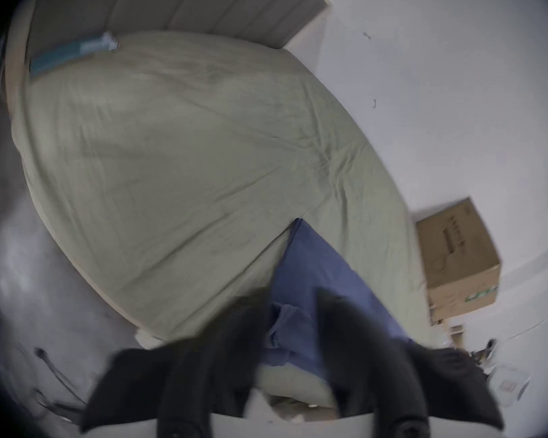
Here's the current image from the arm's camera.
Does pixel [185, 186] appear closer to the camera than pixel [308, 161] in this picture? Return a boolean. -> True
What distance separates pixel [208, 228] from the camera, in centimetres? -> About 19.4 cm.
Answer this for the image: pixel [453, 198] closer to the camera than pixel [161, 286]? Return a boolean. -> False
